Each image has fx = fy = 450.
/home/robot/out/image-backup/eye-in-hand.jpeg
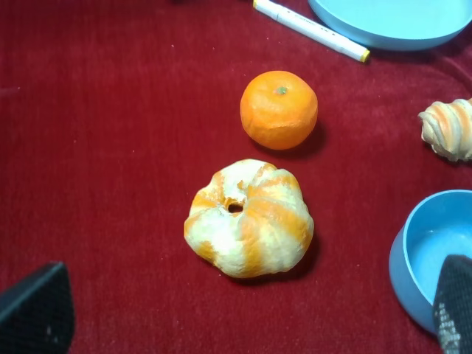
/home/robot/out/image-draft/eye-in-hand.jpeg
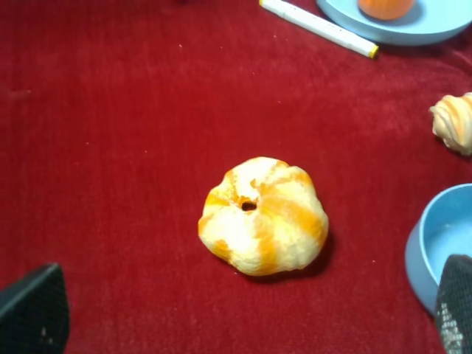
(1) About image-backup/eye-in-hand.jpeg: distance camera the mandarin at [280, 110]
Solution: 396 millimeters
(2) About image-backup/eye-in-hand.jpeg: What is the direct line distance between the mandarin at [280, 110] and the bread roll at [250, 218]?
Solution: 107 millimeters
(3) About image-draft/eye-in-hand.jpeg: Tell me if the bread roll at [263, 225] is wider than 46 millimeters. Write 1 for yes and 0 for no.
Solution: 1
